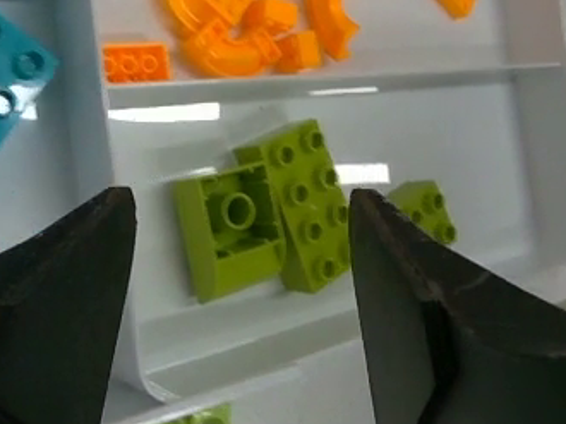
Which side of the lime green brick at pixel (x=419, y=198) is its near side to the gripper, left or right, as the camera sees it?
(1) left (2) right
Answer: 1
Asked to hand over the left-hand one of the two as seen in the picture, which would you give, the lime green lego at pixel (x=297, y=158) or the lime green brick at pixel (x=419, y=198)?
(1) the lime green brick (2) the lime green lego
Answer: 2
